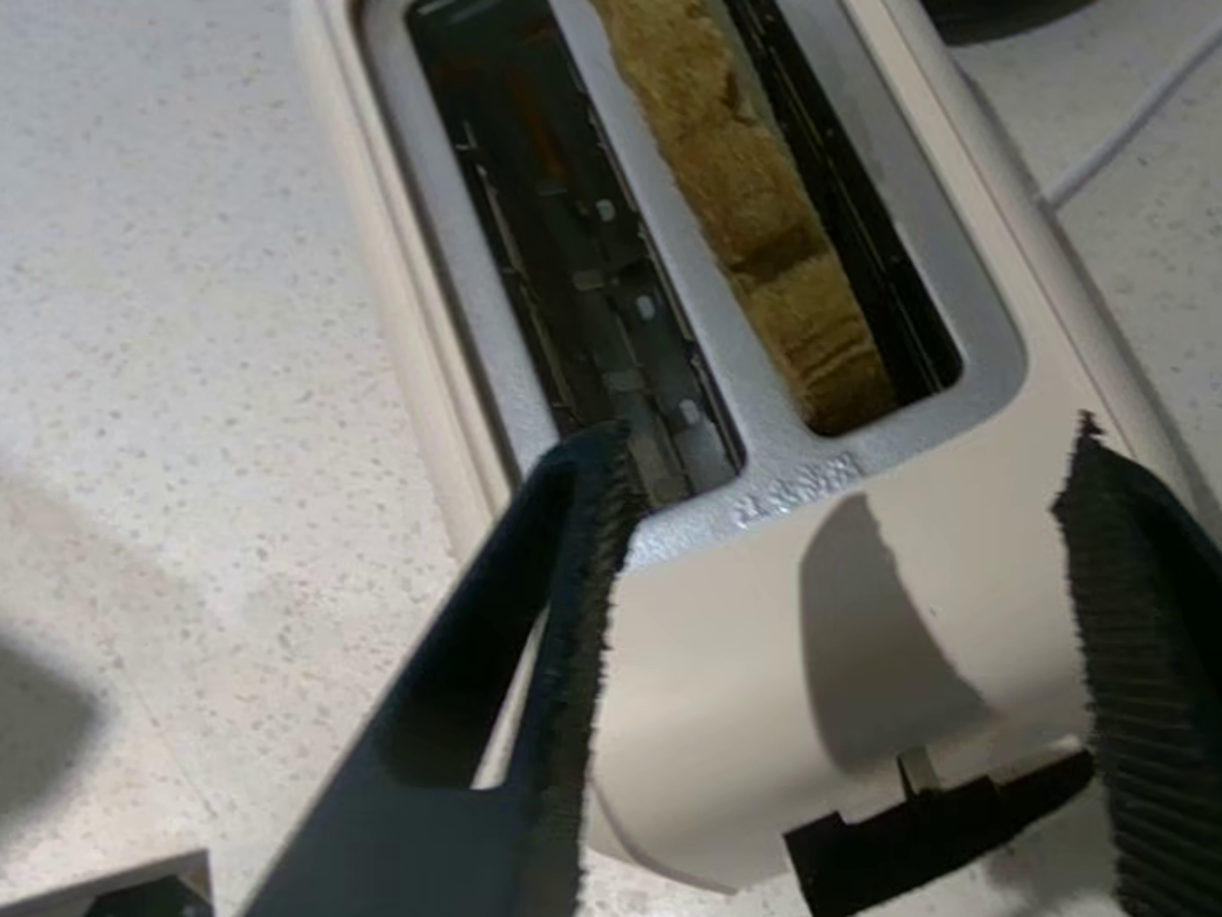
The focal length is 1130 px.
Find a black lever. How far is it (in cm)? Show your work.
Location: (919, 842)
Endpoints: (910, 757), (964, 864)
Size in the image = √((964 - 910)² + (864 - 757)²) = 120 px
Real size ≈ 1.9 cm
Depth = focal length × real size / size in the image = 1130 × 1.9 / 120 = 17.9 cm
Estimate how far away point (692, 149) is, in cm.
16.5
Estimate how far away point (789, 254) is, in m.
0.170
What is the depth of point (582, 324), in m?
0.203
